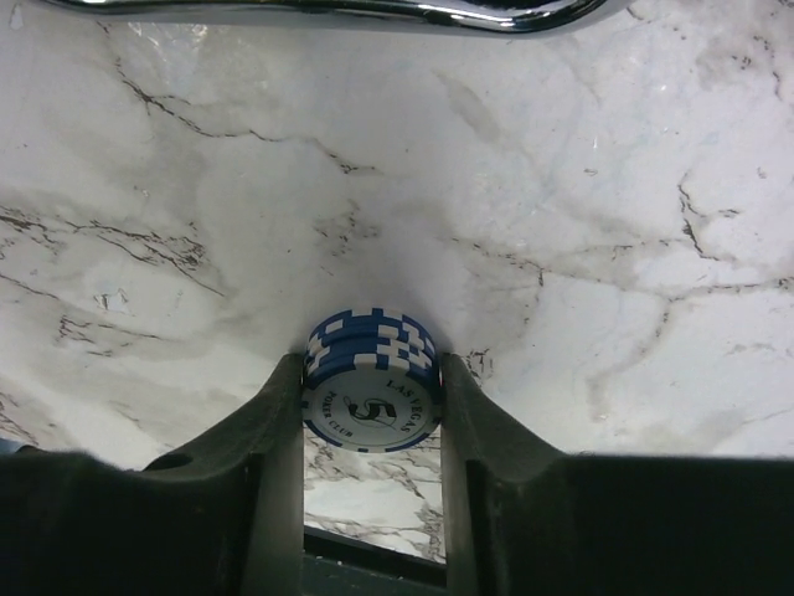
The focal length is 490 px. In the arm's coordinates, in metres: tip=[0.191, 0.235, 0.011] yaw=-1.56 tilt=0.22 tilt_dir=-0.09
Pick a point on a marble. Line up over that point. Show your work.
Marble: at (572, 201)
Going straight down, the gripper lands at: (380, 365)
Offset right in the image ≈ 0.049 m
Offset up in the image ≈ 0.052 m
Image right, in the arm's axes = (cos(yaw), sin(yaw)) = (cos(-1.56), sin(-1.56)) = (0.011, -1.000)
Image up, in the arm's axes = (-sin(yaw), cos(yaw)) = (1.000, 0.011)
Move = offset right * image right + offset up * image up = 0.049 * (0.011, -1.000) + 0.052 * (1.000, 0.011) = (0.053, -0.048) m
Target = tip + move = (0.191, 0.235) + (0.053, -0.048) = (0.244, 0.187) m
Distance to move = sqrt(0.053^2 + (-0.048)^2) = 0.072 m
Lined up before moving (within 0.02 m)? 0.072 >= 0.02, so no
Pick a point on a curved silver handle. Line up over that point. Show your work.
Curved silver handle: at (503, 18)
Going straight down, the gripper lands at: (380, 365)
Offset right in the image ≈ 0.025 m
Offset up in the image ≈ 0.094 m
Image right, in the arm's axes = (cos(yaw), sin(yaw)) = (cos(-1.56), sin(-1.56)) = (0.011, -1.000)
Image up, in the arm's axes = (-sin(yaw), cos(yaw)) = (1.000, 0.011)
Move = offset right * image right + offset up * image up = 0.025 * (0.011, -1.000) + 0.094 * (1.000, 0.011) = (0.094, -0.024) m
Target = tip + move = (0.191, 0.235) + (0.094, -0.024) = (0.285, 0.211) m
Distance to move = sqrt(0.094^2 + (-0.024)^2) = 0.097 m
Lined up before moving (within 0.02 m)? 0.097 >= 0.02, so no
